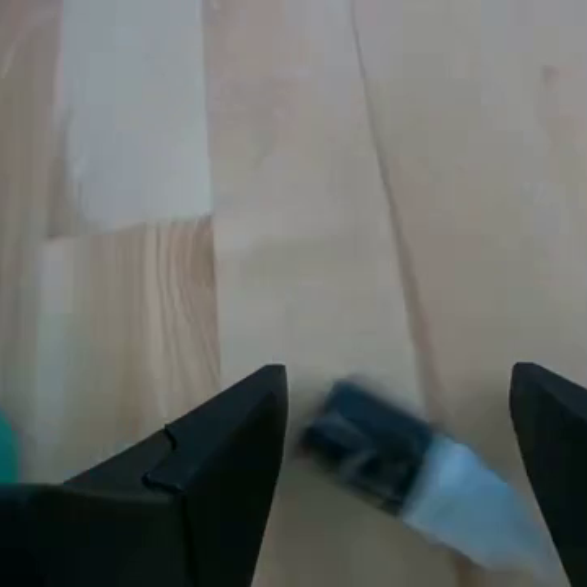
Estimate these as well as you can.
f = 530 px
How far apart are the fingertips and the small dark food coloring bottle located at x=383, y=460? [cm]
Around 1.5 cm
